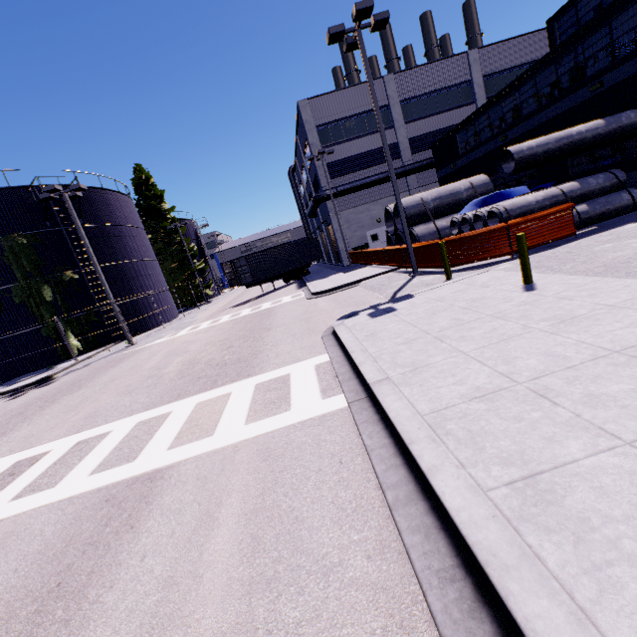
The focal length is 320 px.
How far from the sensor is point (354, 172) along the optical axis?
29953 millimetres

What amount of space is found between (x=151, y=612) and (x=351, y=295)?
1312cm

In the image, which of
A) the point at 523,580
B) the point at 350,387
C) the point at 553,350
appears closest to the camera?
the point at 523,580

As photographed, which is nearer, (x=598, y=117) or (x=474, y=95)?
(x=598, y=117)

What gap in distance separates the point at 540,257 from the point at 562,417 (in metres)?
9.25

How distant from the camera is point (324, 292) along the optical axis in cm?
1750

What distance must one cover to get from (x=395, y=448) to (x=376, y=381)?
1.38 m

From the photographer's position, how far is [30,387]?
662 inches

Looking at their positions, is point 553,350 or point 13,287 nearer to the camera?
point 553,350

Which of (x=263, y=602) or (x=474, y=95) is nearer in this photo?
(x=263, y=602)

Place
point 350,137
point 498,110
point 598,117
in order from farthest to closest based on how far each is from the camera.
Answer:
point 350,137
point 498,110
point 598,117

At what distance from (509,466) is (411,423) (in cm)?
110

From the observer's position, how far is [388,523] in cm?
286

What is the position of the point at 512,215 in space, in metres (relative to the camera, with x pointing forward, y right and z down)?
(13.05, 7.93, -4.22)

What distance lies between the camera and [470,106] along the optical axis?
29750 mm

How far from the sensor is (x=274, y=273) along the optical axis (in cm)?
2936

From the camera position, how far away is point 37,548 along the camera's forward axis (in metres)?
3.99

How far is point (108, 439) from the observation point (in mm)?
6766

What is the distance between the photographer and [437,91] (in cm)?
2927

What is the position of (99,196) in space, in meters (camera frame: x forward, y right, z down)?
(25.75, -17.74, -9.86)

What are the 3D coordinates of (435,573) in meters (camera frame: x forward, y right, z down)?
(2.28, 0.84, 1.83)

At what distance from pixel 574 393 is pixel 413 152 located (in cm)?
3199

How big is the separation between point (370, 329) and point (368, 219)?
25365mm
